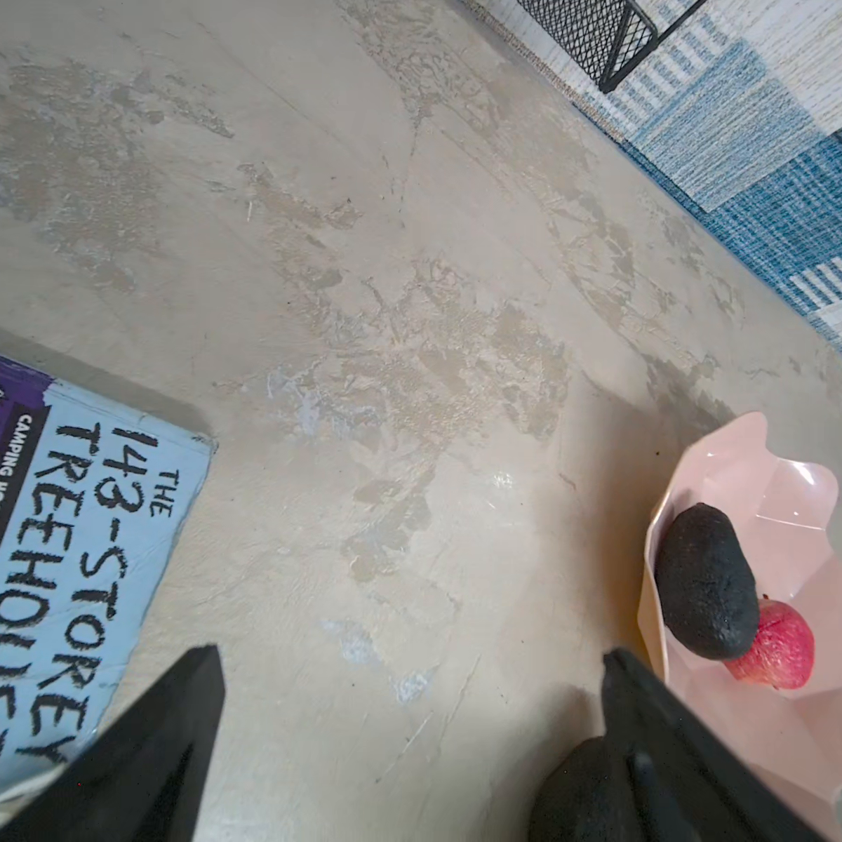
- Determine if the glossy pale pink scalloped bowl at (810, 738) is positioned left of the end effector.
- no
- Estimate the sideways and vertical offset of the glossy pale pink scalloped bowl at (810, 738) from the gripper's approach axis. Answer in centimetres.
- 28.6 centimetres to the right, 25.5 centimetres down
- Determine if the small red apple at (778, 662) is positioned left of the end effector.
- no
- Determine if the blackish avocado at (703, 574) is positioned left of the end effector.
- no
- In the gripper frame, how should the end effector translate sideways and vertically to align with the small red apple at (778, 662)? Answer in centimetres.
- 24.7 centimetres to the right, 19.1 centimetres down
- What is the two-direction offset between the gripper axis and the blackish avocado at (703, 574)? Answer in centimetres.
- 19.4 centimetres to the right, 13.9 centimetres down
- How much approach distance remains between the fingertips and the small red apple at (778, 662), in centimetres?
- ~14.2 centimetres
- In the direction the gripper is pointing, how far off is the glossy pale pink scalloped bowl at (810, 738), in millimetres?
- ~134 millimetres
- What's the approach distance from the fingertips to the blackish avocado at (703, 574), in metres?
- ~0.163 metres
